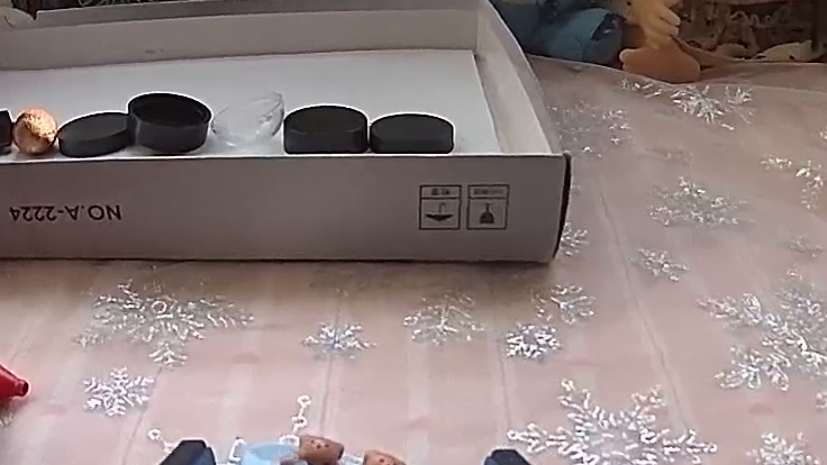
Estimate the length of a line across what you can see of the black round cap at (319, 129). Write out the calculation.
Physical span ≈ 3.3 cm
Endpoints: (282, 130), (367, 129)
Span in the image = √((367 - 282)² + (130 - 129)²) = 85 px
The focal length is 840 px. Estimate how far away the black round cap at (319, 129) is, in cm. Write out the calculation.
Distance from the camera = focal length · physical span / span in the image = 840 · 3.3 / 85 = 32.6 cm
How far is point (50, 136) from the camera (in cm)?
33.0
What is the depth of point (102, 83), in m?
0.419
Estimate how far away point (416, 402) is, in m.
0.202
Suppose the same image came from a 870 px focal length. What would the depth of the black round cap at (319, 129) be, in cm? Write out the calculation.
Distance from the camera = focal length · physical span / span in the image = 870 · 3.3 / 85 = 33.8 cm
